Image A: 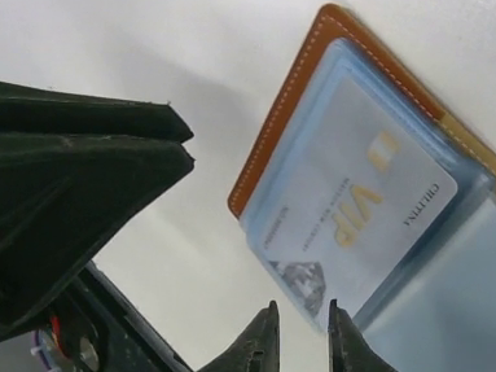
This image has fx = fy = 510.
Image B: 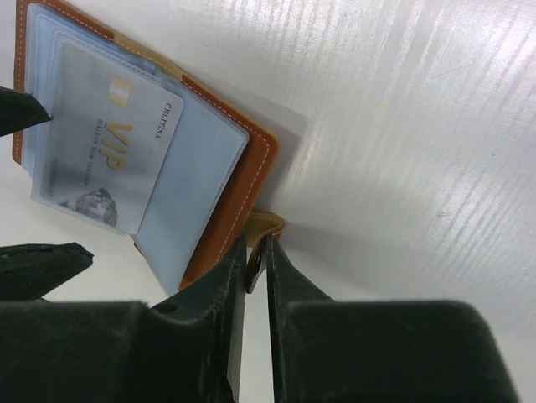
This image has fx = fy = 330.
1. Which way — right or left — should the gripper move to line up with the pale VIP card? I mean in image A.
right
